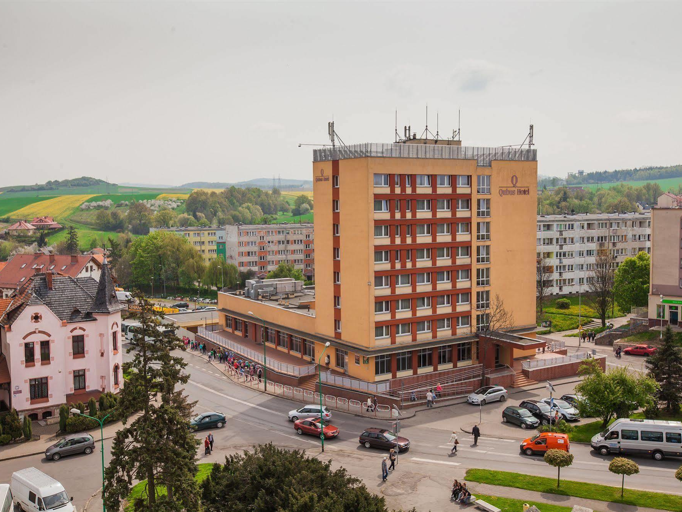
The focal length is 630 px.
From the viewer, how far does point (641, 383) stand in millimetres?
44380

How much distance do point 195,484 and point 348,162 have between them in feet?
109

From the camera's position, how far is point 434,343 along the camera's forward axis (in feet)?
186

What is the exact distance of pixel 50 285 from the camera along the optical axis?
5191 cm

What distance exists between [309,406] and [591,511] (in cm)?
2441

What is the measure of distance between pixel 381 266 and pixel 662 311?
134ft

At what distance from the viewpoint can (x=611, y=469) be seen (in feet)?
112

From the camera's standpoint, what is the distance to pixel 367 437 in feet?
143

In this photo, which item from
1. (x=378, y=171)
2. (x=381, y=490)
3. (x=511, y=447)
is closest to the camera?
(x=381, y=490)

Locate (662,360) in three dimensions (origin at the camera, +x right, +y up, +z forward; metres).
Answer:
(24.01, -7.79, 47.37)

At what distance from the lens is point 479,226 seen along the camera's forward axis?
196 ft

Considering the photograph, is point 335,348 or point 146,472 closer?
point 146,472

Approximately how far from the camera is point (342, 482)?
28.6 m

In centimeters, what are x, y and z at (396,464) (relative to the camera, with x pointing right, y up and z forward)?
(349, -1319, 4006)

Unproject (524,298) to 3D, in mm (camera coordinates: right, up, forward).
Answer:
(18120, -4221, 62390)

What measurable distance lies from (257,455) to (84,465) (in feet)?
54.6

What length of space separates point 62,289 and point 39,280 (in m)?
1.91

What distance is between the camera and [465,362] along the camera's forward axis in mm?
60155

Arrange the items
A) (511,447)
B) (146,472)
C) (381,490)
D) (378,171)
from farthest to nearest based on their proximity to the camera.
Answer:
(378,171) > (511,447) > (381,490) > (146,472)

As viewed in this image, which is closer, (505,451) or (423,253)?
(505,451)

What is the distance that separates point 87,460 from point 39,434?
669 centimetres

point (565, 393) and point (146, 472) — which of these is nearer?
point (146, 472)

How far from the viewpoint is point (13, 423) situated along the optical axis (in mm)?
45727
